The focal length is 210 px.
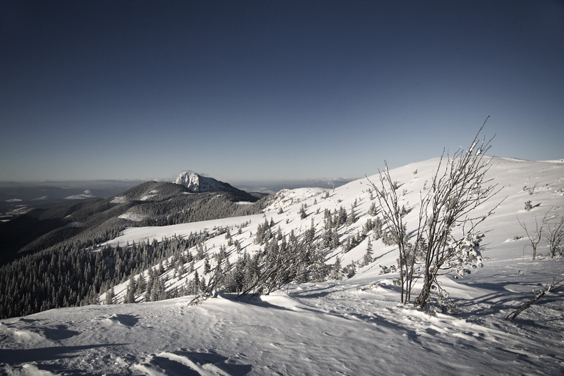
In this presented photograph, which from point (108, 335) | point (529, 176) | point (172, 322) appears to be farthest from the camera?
point (529, 176)

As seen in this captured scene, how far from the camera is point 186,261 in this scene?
217ft

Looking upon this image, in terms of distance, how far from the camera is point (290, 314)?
4.04 meters

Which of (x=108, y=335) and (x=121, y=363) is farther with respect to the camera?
(x=108, y=335)

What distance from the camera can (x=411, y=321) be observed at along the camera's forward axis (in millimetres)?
3678

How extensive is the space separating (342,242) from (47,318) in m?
33.4

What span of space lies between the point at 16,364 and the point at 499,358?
5.26m

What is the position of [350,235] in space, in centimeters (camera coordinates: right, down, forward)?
(1087, 753, 3406)

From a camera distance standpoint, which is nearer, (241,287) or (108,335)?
(108,335)

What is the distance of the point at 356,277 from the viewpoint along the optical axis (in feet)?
37.1

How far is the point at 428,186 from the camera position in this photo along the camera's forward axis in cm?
4281

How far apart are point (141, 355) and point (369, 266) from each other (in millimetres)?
18472

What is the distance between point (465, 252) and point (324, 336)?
10.3ft

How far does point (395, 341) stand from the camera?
2953mm

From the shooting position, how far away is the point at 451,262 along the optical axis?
439 cm

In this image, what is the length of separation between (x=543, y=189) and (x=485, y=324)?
26857 millimetres

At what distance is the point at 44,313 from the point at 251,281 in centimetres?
580

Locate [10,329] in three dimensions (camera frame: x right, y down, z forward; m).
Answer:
(-3.78, 1.97, 2.96)

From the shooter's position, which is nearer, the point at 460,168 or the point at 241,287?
the point at 460,168

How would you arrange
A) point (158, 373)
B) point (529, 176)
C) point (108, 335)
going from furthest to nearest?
point (529, 176) → point (108, 335) → point (158, 373)

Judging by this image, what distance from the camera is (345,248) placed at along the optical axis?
1129 inches

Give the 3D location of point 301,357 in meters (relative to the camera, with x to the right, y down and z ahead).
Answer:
(0.23, 2.01, 2.53)

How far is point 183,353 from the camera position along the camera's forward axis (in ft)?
8.20
